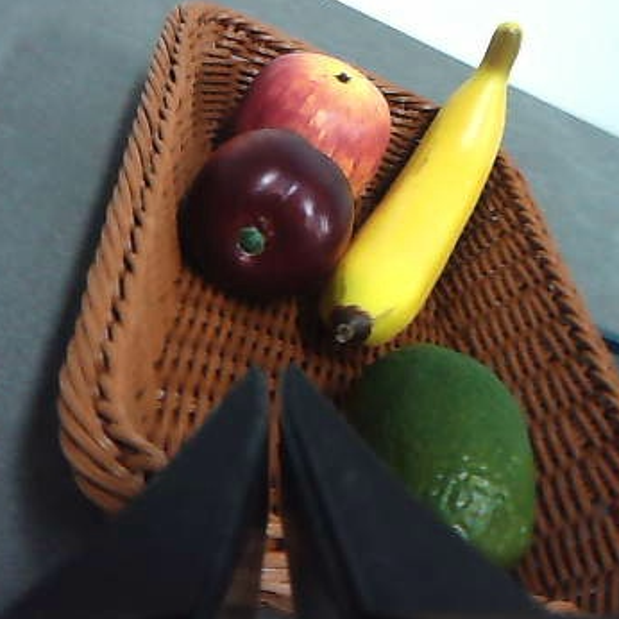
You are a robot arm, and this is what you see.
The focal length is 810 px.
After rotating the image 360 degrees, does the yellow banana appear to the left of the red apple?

No

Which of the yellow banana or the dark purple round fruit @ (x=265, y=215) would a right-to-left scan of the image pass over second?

The dark purple round fruit

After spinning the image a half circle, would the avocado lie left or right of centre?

Left

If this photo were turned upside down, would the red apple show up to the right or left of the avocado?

Right

